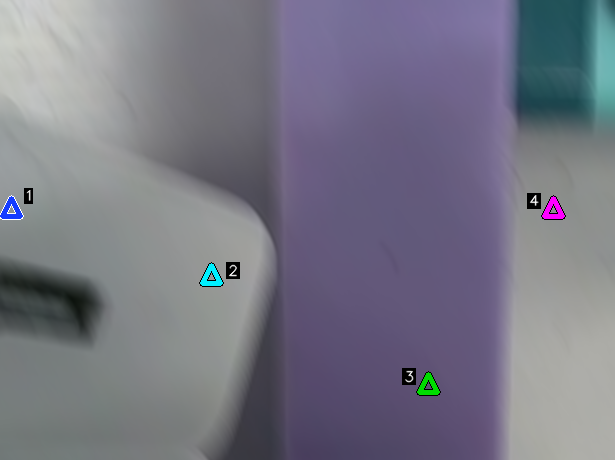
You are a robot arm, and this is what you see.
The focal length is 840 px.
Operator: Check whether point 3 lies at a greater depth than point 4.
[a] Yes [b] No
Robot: [b] No
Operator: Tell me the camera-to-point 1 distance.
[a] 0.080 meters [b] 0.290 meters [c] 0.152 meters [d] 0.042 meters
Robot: [a] 0.080 meters
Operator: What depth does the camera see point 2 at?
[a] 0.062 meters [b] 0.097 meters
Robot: [b] 0.097 meters
